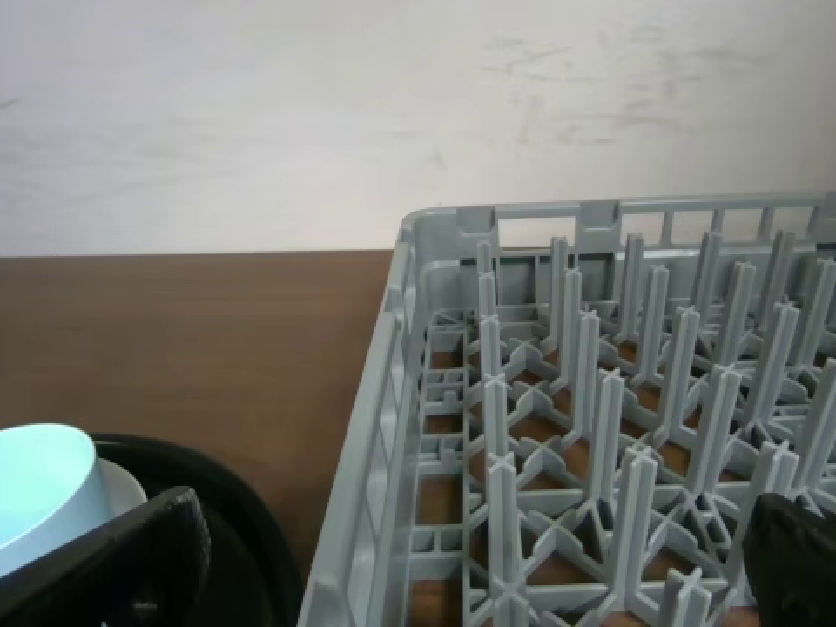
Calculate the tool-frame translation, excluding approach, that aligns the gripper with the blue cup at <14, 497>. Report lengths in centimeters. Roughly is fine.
It's 19 cm to the left and 10 cm down in the gripper's frame.
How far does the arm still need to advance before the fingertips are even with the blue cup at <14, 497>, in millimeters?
108 mm from the fingertips.
